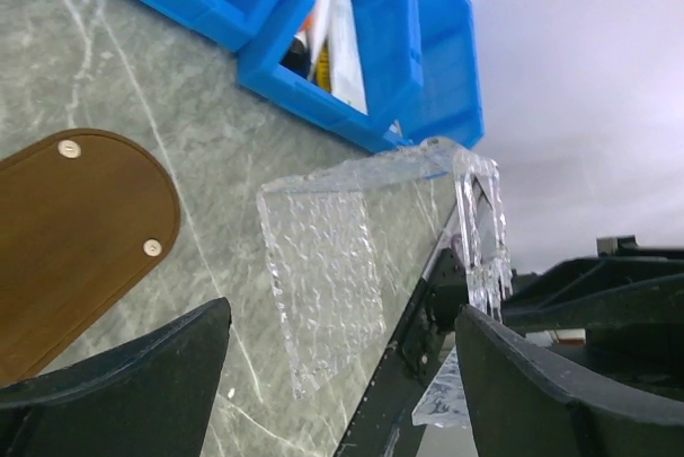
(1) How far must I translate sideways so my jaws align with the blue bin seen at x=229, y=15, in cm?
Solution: left 10.2 cm
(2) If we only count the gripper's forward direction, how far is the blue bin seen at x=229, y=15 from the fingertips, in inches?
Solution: about 11.5 in
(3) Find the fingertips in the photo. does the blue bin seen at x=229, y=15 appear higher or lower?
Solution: higher
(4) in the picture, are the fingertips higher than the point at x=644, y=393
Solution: yes
